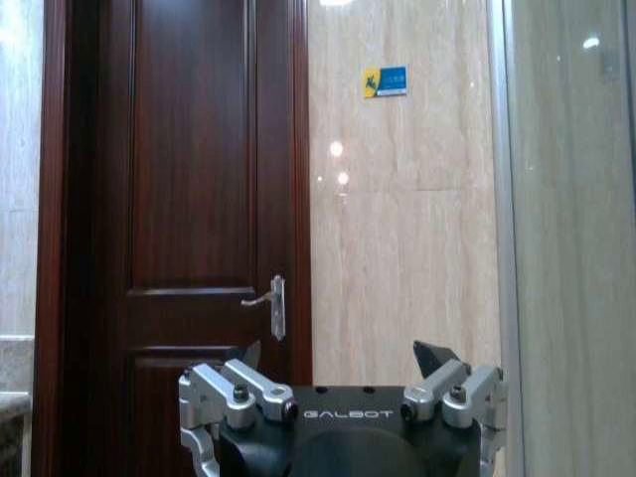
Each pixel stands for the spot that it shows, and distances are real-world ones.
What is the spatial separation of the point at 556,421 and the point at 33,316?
4.766 feet

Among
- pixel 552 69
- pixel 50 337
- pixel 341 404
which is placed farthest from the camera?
pixel 50 337

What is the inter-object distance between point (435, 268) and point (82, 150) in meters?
1.154

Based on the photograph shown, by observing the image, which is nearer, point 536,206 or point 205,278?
point 536,206

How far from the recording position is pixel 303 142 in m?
0.922

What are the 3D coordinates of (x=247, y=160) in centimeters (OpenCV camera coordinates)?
(-24.2, -20.3, 105.8)

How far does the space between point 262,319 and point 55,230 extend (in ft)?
2.193

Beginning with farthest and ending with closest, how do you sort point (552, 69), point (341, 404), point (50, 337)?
point (50, 337)
point (552, 69)
point (341, 404)

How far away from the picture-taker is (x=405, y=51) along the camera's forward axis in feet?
3.074

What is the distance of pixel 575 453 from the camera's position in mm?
633

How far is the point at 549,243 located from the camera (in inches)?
29.95

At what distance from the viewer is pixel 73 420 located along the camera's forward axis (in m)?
0.992

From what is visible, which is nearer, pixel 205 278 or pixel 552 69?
pixel 552 69

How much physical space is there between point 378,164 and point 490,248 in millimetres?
353

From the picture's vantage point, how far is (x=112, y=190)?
109.4 cm

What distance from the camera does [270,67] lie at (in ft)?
3.501

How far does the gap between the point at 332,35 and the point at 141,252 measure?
81.1cm

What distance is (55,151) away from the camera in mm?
996

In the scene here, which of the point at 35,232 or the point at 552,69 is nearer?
the point at 552,69

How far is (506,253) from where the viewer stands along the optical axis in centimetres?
84.7

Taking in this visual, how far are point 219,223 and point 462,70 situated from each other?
2.685ft

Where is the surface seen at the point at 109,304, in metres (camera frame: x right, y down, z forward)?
(-0.708, 0.156, 1.067)

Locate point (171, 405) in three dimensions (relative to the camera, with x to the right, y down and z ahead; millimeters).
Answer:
(-481, 393, 1024)
